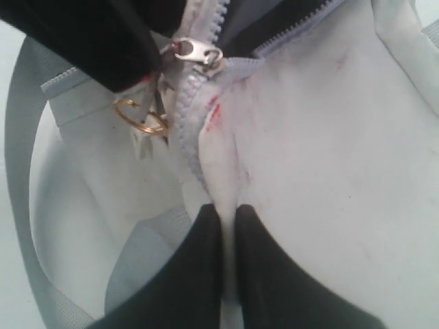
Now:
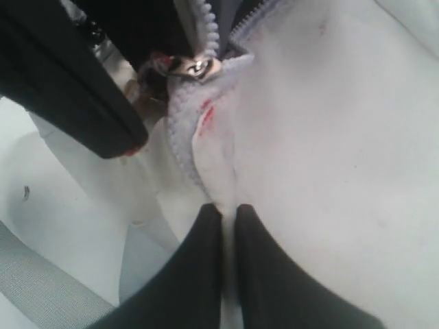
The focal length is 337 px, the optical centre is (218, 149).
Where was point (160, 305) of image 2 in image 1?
on the gripper
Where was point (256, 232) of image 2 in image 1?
on the gripper
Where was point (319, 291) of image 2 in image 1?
on the gripper
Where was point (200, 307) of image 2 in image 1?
on the gripper
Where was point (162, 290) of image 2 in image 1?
on the gripper
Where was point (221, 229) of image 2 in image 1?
on the gripper
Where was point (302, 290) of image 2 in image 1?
on the gripper
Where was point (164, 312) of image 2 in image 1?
on the gripper
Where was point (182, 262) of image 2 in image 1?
on the gripper
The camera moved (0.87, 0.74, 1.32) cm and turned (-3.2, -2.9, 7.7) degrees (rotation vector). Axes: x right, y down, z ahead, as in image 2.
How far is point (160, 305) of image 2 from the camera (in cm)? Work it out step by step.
Match in image 1: it moves with the camera, so can't triangulate
Depth ≈ 6.4 cm
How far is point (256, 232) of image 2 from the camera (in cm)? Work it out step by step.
Match in image 1: it moves with the camera, so can't triangulate
Depth ≈ 9.6 cm
